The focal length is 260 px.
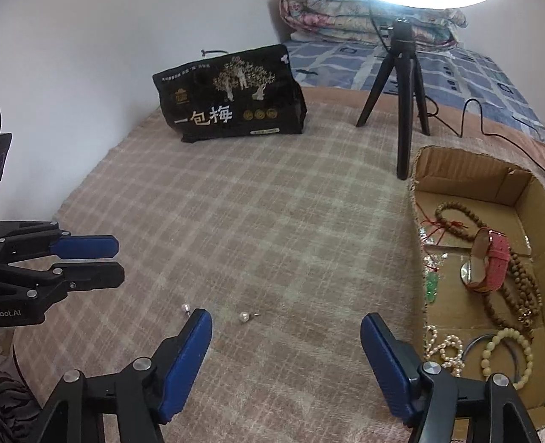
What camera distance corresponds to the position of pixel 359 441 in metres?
0.132

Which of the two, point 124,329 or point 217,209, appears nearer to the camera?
point 124,329

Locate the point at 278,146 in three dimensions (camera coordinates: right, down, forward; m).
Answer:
(0.009, -0.111, 0.378)

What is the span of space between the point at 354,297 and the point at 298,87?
0.311 meters

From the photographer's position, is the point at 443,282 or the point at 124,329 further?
the point at 124,329

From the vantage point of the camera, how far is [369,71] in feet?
1.956

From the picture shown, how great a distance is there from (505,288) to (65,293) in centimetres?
35.6

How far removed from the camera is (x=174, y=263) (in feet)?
0.899

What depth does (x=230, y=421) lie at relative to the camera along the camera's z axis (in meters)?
0.160

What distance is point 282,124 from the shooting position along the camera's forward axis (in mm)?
382

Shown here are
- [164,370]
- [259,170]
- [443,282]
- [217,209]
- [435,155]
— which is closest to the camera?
[164,370]

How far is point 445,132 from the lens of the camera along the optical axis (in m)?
0.348

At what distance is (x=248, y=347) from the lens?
0.655 feet

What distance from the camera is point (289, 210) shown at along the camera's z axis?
28.9 cm

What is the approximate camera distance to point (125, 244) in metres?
0.310

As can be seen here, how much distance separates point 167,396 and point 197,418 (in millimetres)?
156

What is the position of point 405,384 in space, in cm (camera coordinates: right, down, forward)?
(4.0, 4.9, 6.0)

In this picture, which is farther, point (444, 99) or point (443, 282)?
point (444, 99)

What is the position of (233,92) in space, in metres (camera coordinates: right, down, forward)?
(-0.060, -0.198, 0.364)

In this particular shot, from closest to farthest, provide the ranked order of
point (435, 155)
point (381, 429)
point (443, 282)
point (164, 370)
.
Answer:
point (164, 370) → point (381, 429) → point (443, 282) → point (435, 155)

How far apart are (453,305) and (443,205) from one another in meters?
0.112

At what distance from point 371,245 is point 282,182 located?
137 millimetres

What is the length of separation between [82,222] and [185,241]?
0.806ft
